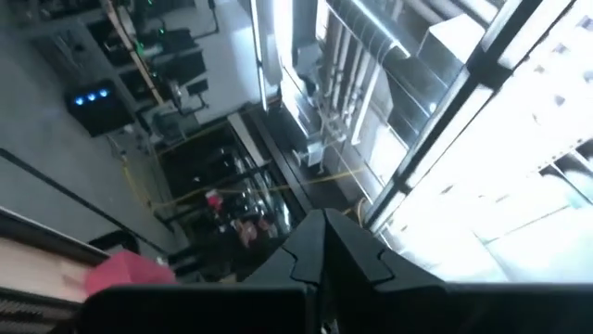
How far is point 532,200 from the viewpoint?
230.4 centimetres

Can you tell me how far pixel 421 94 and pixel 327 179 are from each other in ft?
7.118

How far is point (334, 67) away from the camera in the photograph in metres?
3.726

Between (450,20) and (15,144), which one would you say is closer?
(15,144)

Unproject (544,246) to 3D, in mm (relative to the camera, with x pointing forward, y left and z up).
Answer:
(2379, -1970, -612)

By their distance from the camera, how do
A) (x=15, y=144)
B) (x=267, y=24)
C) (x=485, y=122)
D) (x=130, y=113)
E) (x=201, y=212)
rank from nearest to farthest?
1. (x=15, y=144)
2. (x=485, y=122)
3. (x=130, y=113)
4. (x=267, y=24)
5. (x=201, y=212)

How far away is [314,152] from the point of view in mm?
4538

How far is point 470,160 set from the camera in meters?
2.553

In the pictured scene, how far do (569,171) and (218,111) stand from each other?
3933mm

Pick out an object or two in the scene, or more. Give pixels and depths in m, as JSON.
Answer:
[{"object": "large bright ceiling panel", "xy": [519, 139], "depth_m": 2.140}]

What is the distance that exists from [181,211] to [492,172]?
3.651 meters

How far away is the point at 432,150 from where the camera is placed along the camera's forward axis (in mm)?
2760

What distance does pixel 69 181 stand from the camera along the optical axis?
7.791 feet

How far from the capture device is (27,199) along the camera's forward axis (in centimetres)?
178.0

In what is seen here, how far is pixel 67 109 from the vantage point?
295.7 cm

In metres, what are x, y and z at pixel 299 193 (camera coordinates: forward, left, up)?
(4.418, -0.014, -0.345)

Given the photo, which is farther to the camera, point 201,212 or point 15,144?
point 201,212

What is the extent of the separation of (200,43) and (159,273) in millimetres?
3577
